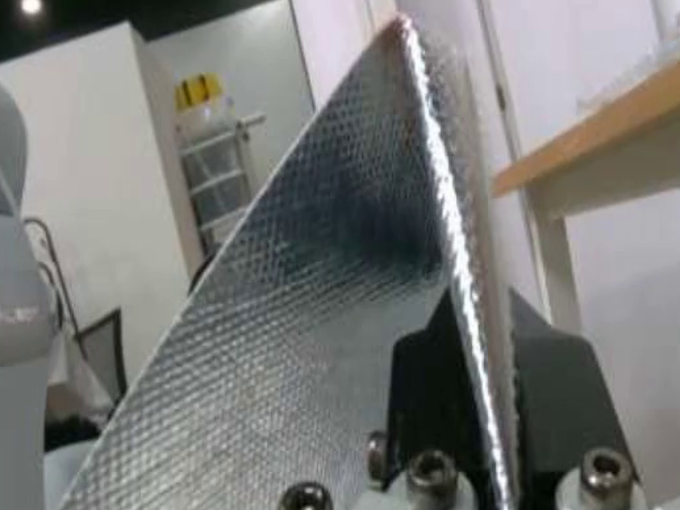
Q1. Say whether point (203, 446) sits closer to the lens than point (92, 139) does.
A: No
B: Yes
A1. B

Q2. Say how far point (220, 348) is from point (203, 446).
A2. 17 millimetres

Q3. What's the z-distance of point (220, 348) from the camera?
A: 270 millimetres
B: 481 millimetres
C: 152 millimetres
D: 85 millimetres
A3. C

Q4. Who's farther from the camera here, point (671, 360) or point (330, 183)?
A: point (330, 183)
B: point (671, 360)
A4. B

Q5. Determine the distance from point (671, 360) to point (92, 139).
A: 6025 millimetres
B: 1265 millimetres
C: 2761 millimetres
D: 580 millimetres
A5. C

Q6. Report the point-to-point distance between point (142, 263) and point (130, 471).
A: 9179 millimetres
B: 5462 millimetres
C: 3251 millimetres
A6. C

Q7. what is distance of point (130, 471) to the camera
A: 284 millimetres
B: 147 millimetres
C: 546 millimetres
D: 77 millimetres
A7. B

